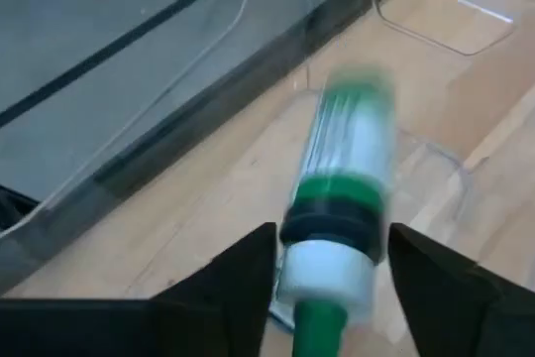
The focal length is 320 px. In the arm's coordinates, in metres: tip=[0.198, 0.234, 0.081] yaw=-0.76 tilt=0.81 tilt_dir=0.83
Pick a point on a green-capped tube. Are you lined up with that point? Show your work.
Green-capped tube: pixel (341, 209)
Going straight down, the gripper lands at: (331, 237)
Offset right in the picture ≈ 0.002 m
Offset up in the picture ≈ 0.003 m
Picture right, in the arm's axes = (cos(yaw), sin(yaw)) = (cos(-0.76), sin(-0.76)) = (0.725, -0.689)
Picture up, in the arm's axes = (-sin(yaw), cos(yaw)) = (0.689, 0.725)
Move = offset right × picture right + offset up × picture up = 0.002 × (0.725, -0.689) + 0.003 × (0.689, 0.725) = (0.004, 0.001) m
New position = tip + move = (0.198, 0.234) + (0.004, 0.001) = (0.202, 0.235) m
Distance to move = √(0.004² + 0.001²) = 0.004 m
Lined up (within 0.02 m)? 0.004 < 0.02, so yes
